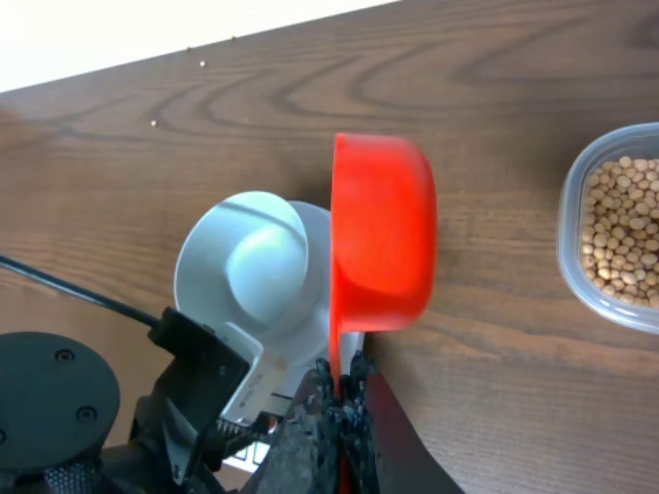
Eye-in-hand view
the point at <95, 331> distance to camera: 49.3 centimeters
red scoop pixel: <383, 233>
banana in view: false
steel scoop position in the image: no steel scoop in this image
bowl pixel: <246, 268>
